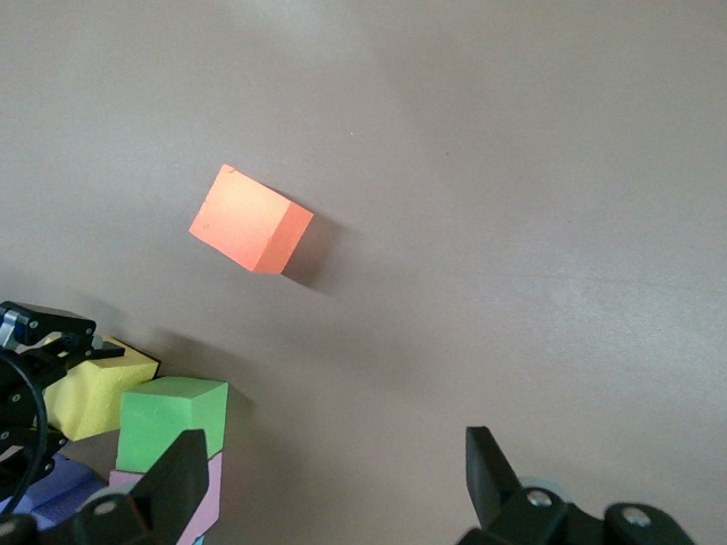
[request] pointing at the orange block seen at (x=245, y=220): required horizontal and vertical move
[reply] 7.5 centimeters left and 8.0 centimeters up
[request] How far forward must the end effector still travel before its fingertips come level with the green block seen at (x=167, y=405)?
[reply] 15.9 centimeters
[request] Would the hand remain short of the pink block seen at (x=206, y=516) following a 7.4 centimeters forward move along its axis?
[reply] yes
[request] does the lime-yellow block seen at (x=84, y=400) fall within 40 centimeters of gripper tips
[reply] yes
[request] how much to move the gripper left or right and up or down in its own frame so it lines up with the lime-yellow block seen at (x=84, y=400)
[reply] 19.4 centimeters left and 5.0 centimeters down
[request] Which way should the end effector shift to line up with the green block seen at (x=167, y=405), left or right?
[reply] left
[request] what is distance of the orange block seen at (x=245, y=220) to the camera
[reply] 32.0 centimeters
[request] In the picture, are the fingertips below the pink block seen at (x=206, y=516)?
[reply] no
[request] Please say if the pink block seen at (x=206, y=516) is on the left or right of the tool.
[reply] left
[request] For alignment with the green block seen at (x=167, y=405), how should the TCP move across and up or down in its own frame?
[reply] 13.7 centimeters left and 5.8 centimeters down
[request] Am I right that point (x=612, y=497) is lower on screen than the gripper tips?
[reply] yes
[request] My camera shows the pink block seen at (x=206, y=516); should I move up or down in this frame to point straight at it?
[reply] down
